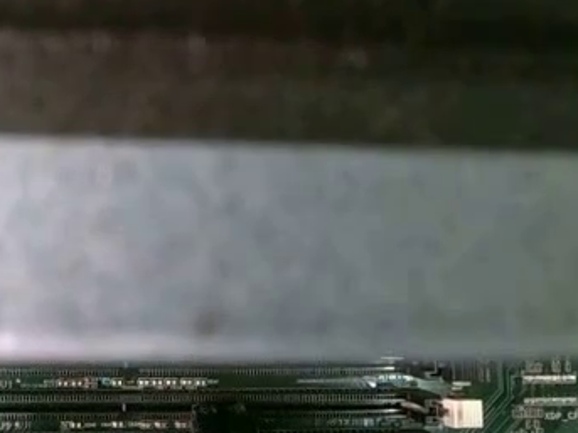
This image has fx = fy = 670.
Q: Need depth of the point at x=24, y=167 from the camera. [cm] Round it.
A: 7 centimeters.
Q: Tell me the distance from the viewpoint to the point at x=113, y=182. [cm] Round it.
A: 7 centimeters.
Q: How far is the point at x=450, y=413 away from the point at x=214, y=374, in cm? Round it.
A: 6 centimeters.
Q: Give me the range from the camera to the point at x=165, y=378. [cm] Round it.
A: 16 centimeters.
Q: Depth of the point at x=405, y=390 from the viewer, in cm? Round it.
A: 17 centimeters.
Q: What's the distance to the point at x=450, y=413 from the camera position, in cm? Round it.
A: 16 centimeters.
Q: Find the distance between the point at x=214, y=374 and the camera. [cm] Round it.
A: 17 centimeters.
